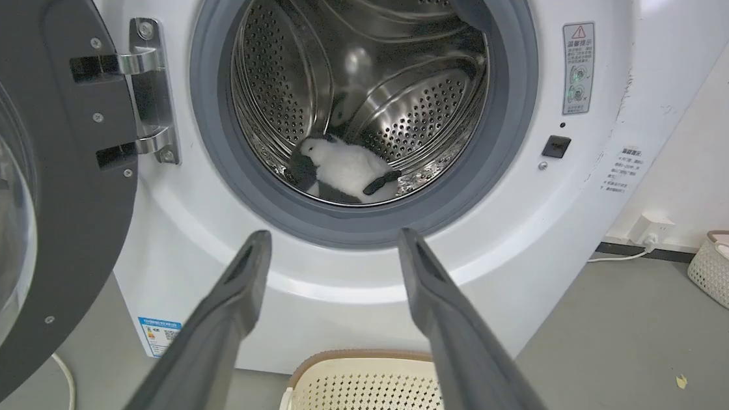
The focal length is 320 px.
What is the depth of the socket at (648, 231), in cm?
91.7
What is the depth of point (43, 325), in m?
0.284
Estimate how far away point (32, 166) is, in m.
0.232
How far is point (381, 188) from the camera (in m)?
0.541
